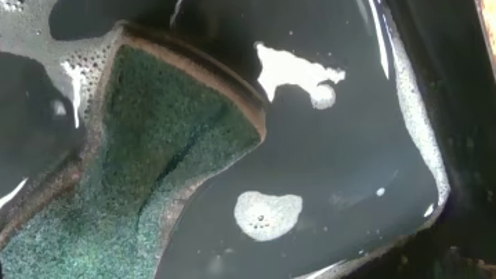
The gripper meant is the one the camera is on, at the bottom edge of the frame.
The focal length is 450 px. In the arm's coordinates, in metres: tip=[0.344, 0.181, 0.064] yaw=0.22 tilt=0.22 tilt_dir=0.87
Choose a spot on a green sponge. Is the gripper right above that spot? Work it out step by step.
Green sponge: at (178, 123)
Where the gripper would land: (190, 177)
Error right in the picture ≈ -0.003 m
Error up in the picture ≈ 0.018 m
Picture right, in the arm's axes = (cos(yaw), sin(yaw)) = (cos(0.22), sin(0.22)) = (0.976, 0.218)
Picture up, in the arm's axes = (-sin(yaw), cos(yaw)) = (-0.218, 0.976)
Move = error right × picture right + error up × picture up = -0.003 × (0.976, 0.218) + 0.018 × (-0.218, 0.976) = (-0.007, 0.017) m
New position = tip + move = (0.344, 0.181) + (-0.007, 0.017) = (0.337, 0.198) m
Length of the move = √((-0.007)² + 0.017²) = 0.018 m
Lined up (within 0.02 m)? 0.018 < 0.02, so yes
